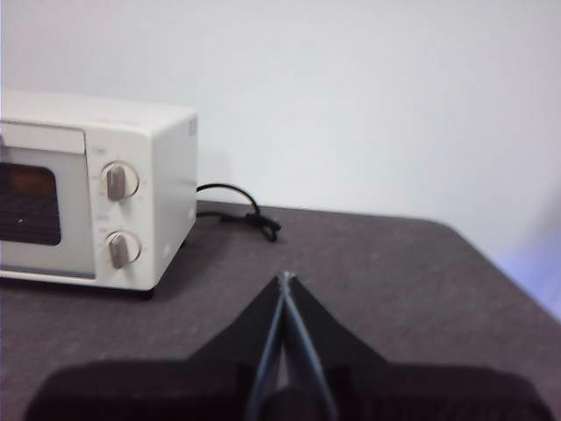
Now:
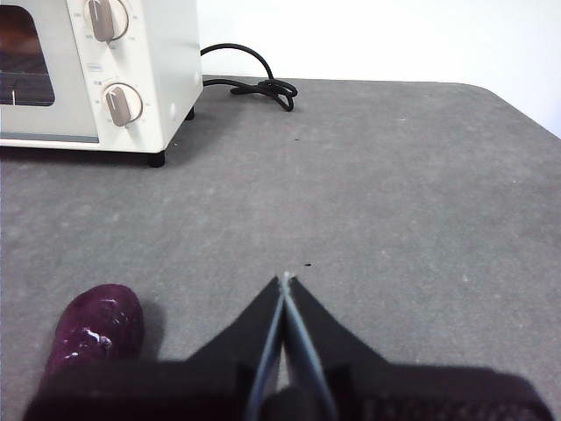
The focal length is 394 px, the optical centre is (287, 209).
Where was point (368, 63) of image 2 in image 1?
[345, 198]
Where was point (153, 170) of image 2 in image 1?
[141, 304]
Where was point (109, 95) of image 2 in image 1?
[112, 241]
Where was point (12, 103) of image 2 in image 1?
[19, 241]
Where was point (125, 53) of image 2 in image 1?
[132, 208]
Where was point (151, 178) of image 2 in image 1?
[138, 313]
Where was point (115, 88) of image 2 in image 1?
[118, 235]
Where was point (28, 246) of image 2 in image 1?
[15, 388]
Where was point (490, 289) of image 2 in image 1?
out of view
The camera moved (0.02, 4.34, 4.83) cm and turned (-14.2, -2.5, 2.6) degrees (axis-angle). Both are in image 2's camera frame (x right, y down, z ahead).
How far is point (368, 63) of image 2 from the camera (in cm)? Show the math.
In image 1: (345, 198)
Lens distortion: small
With the camera's turn undone = (345, 198) rotated by (14.2, 2.5, -2.6) degrees = (363, 94)
Disparity in y = 94 - 63 = 31 px
Pixels from centre = 94 - 209 = -115 px
Depth = (focal length * move down - pixels from centre * move ahead) / disparity = (394 * 4.34 - (-115) * 4.83) / 31 = (1709.96 - (-555.45)) / 31 = 2265.41 / 31 = 73.1 cm
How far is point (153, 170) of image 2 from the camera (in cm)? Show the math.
In image 1: (141, 304)
Lens distortion: small
With the camera's turn undone = (141, 304) rotated by (14.2, 2.5, -2.6) degrees = (166, 210)
Disparity in y = 210 - 170 = 40 px
Pixels from centre = 210 - 209 = 1 px
Depth = (focal length * move down - pixels from centre * move ahead) / disparity = (394 * 4.34 - 1 * 4.83) / 40 = (1709.96 - 4.83) / 40 = 1705.13 / 40 = 42.6 cm
